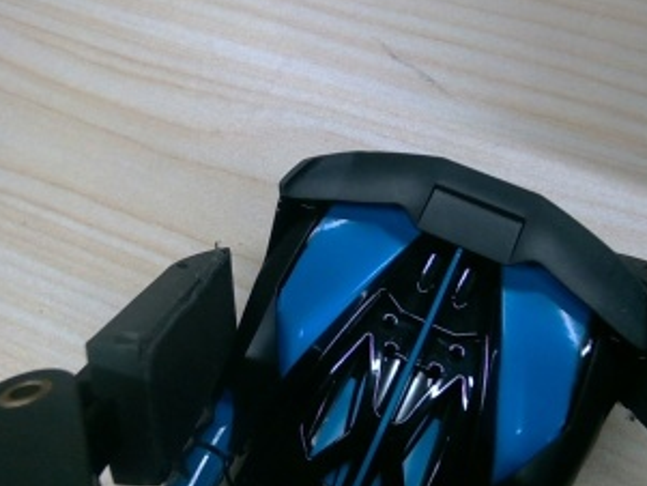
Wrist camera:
The distance from the surface at (590, 175) to the surface at (209, 46) is 11 cm.
The direct distance between the surface at (26, 147) and the surface at (626, 452) works out to 17 cm.
The range from the camera to the surface at (26, 147) is 14 cm.
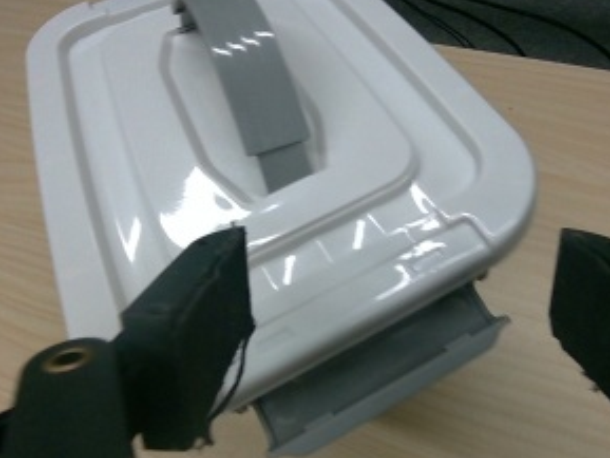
The distance from the surface at (136, 323) to the surface at (178, 374) is 1 cm.
The direct distance between the surface at (596, 446) and the surface at (497, 58) works out to 30 cm.
The range from the camera to the surface at (520, 250) is 28 cm.
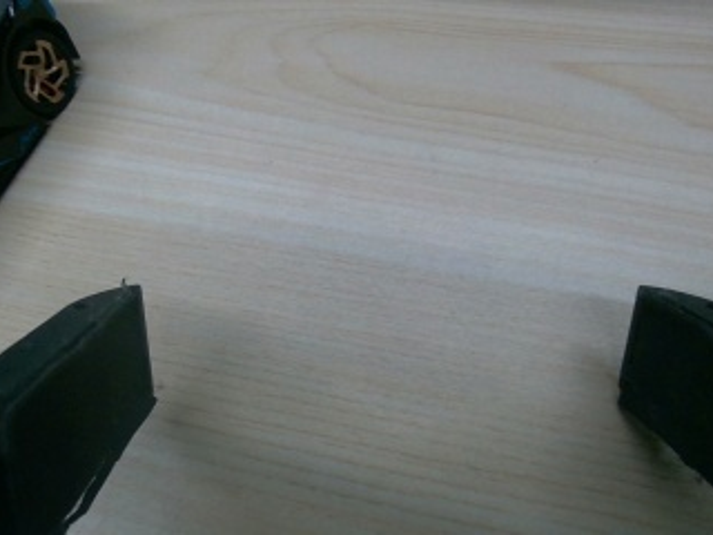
The distance from the surface at (700, 368) to the surface at (172, 504) is 9 cm.
The direct distance between the surface at (687, 208) and the surface at (582, 380) works out to 5 cm.
The range from the camera to the surface at (172, 504) is 9 cm.
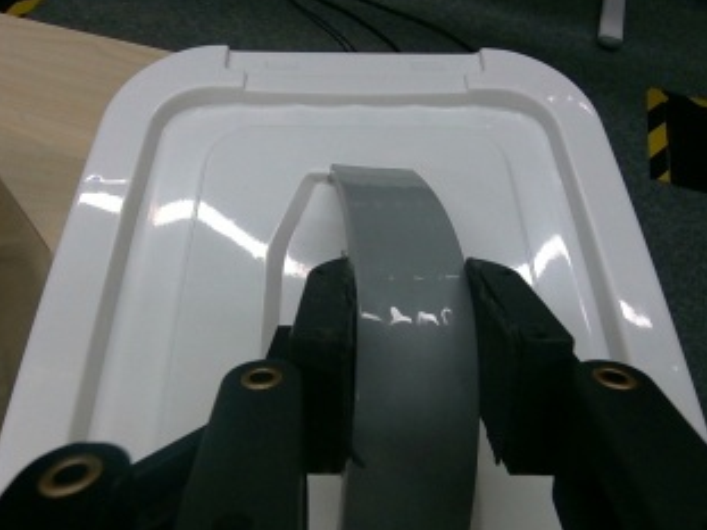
The distance from the surface at (703, 174) to the surface at (546, 51) is 53 cm.
The direct distance between the surface at (667, 265) and the surface at (12, 167) works out to 117 cm.
The range from the camera to the surface at (12, 167) is 33 cm.
